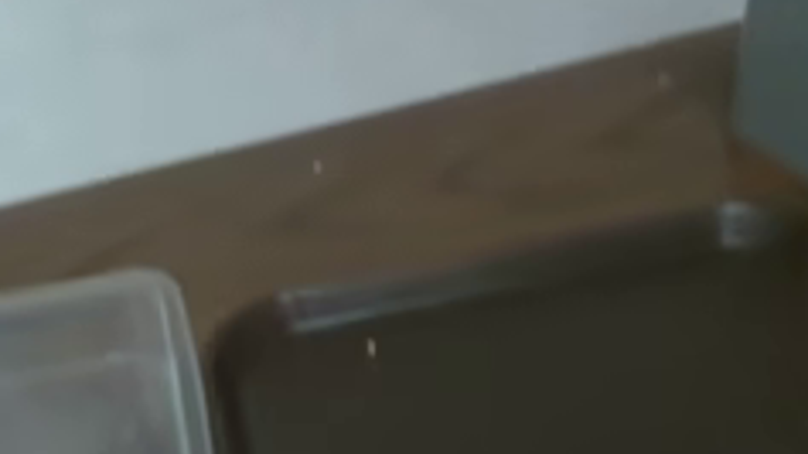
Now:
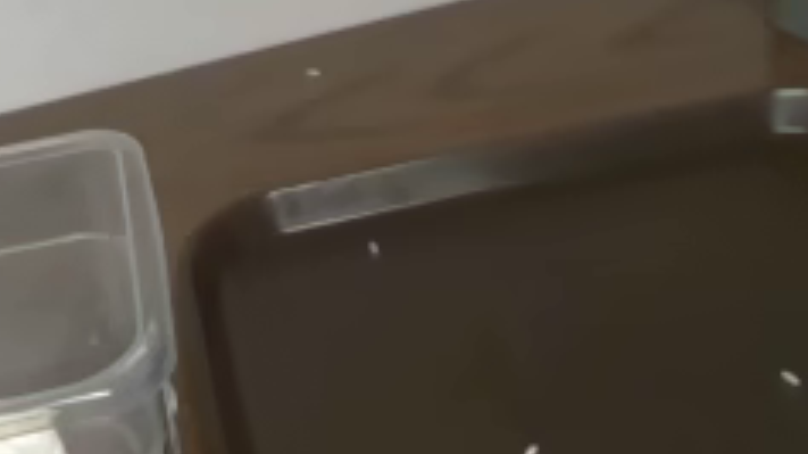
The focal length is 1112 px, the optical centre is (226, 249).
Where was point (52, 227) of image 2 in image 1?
[102, 348]
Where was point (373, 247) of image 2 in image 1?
[371, 346]
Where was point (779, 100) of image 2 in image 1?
[725, 215]
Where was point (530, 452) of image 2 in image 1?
out of view
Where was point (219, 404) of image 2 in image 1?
out of view
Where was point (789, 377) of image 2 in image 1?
out of view
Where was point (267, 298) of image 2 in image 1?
[279, 394]
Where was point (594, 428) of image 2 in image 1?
out of view
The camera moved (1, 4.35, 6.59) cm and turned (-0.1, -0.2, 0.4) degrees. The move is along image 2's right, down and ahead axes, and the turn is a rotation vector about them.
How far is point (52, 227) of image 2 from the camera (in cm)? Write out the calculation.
Match in image 1: (102, 348)
Lens distortion: small
With the camera's turn undone = (102, 348) rotated by (0.1, 0.2, -0.4) degrees = (107, 347)
Parallax in y = 347 - 227 = 120 px
Pixels from centre = 347 - 249 = 98 px
Depth = (focal length * move down - pixels from centre * move ahead) / parallax = (1112 * 4.35 - 98 * 6.59) / 120 = (4837.2 - 645.82) / 120 = 4191.38 / 120 = 34.9 cm
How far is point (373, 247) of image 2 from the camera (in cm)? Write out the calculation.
Match in image 1: (371, 346)
Lens distortion: small
With the camera's turn undone = (371, 346) rotated by (0.1, 0.2, -0.4) degrees = (376, 343)
Parallax in y = 343 - 247 = 96 px
Pixels from centre = 343 - 249 = 94 px
Depth = (focal length * move down - pixels from centre * move ahead) / parallax = (1112 * 4.35 - 94 * 6.59) / 96 = (4837.2 - 619.46) / 96 = 4217.74 / 96 = 43.9 cm
